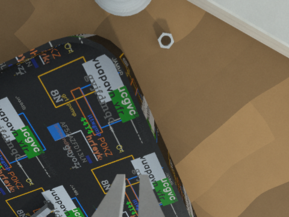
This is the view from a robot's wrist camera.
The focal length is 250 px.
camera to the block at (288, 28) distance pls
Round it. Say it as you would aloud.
Five inches.

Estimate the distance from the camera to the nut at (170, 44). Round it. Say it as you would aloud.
Seven inches.

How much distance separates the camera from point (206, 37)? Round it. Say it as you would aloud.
Seven inches.

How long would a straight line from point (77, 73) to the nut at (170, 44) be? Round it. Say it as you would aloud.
Three inches.

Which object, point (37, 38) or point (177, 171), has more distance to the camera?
Point (177, 171).

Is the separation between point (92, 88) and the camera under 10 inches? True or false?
True.

